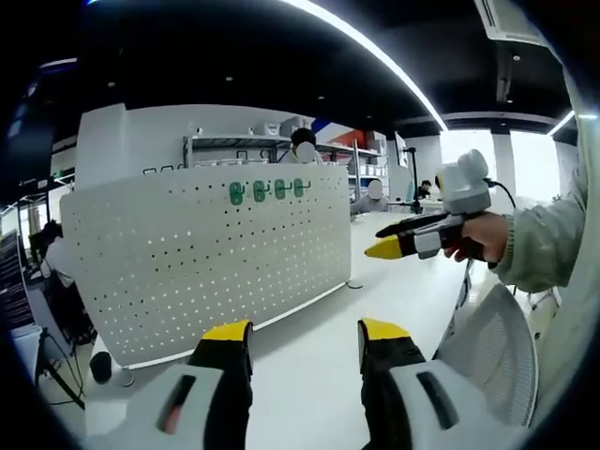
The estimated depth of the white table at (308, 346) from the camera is 35.9 cm.
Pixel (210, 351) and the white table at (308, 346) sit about 35.1 cm from each other.
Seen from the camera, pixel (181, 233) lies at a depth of 30.3 cm.
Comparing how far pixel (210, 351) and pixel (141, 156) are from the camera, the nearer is pixel (210, 351).
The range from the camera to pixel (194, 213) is 31.5 cm.
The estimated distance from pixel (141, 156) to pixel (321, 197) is 270.1 cm.
